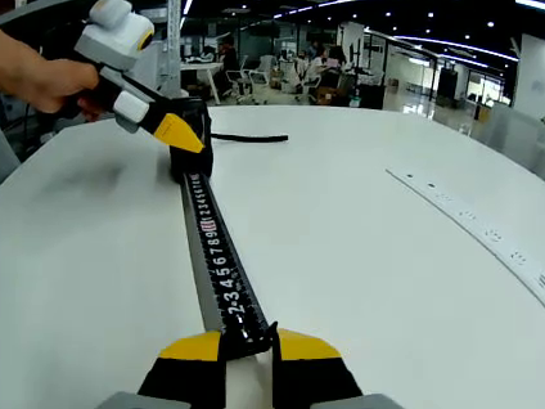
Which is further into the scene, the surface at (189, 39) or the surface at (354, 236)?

the surface at (189, 39)

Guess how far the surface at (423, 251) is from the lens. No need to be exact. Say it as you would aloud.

twenty-one centimetres

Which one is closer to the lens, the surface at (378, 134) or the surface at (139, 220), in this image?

the surface at (139, 220)

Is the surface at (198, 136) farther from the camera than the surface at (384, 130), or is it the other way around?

the surface at (384, 130)

